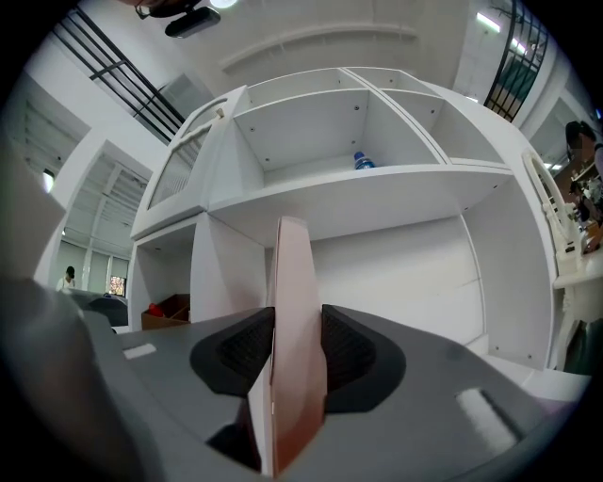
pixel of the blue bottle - (363, 162)
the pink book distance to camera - 10.3 centimeters.
